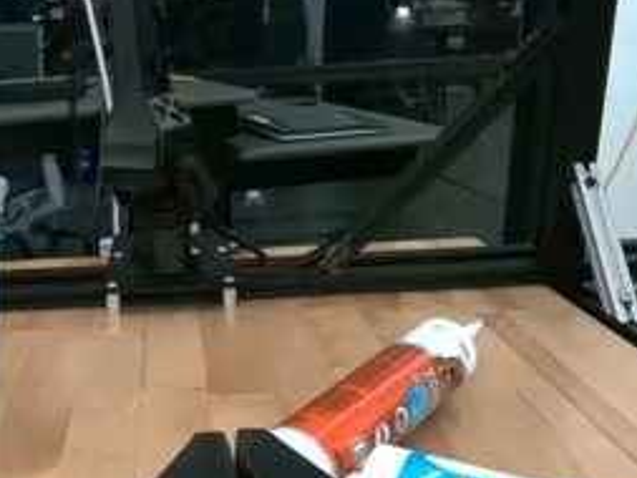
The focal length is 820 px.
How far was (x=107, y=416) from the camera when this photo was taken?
538mm

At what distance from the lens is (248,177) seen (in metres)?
1.272

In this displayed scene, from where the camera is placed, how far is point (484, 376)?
0.619 m

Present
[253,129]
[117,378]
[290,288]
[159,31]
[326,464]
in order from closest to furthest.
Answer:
[326,464], [117,378], [159,31], [290,288], [253,129]

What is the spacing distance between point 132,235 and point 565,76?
42.0cm

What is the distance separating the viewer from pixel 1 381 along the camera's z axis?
0.590 meters

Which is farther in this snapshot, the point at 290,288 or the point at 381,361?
the point at 290,288

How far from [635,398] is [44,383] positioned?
0.418m

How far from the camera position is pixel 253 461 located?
0.301 feet

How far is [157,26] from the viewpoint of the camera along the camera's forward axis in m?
0.700

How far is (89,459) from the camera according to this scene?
1.571 feet

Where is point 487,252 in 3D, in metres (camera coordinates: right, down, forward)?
(0.165, 0.017, 0.877)

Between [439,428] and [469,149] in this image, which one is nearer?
[439,428]

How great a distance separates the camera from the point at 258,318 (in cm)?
73.6

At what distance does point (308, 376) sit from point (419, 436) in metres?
0.114

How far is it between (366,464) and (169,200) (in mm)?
386

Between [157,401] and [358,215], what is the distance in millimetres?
348

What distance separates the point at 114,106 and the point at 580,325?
437 millimetres

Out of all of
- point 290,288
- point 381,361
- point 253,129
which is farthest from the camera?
point 253,129

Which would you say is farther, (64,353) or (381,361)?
(64,353)

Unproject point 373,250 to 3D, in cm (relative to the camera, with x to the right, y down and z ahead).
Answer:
(5.3, 1.3, 87.9)

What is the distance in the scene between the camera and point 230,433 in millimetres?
519

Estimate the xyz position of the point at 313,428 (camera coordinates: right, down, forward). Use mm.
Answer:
(-4, 101, 432)
